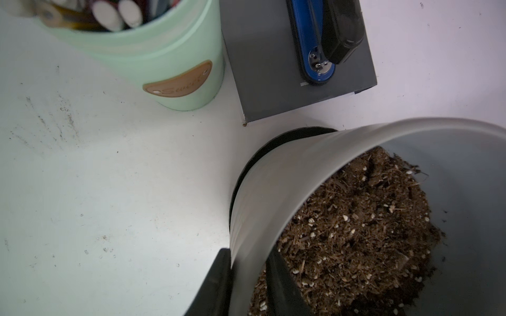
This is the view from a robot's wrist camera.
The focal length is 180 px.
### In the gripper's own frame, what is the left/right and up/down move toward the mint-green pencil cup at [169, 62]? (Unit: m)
In the tool frame, pointing the fingers straight at the mint-green pencil cup at [169, 62] calls for a shift of 0.050 m to the left and 0.087 m up.

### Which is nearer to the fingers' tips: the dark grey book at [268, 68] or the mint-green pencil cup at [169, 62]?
Closer one's the mint-green pencil cup.

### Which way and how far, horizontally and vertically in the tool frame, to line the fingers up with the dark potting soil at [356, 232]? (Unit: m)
The alignment correction needed for the dark potting soil at [356, 232] in the gripper's frame is 0.093 m to the right and 0.038 m down.

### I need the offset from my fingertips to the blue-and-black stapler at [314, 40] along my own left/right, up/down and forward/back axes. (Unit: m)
0.071 m to the right, 0.106 m up and 0.162 m forward in the gripper frame.

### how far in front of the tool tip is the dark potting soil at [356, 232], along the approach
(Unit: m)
About 0.048 m, forward only.

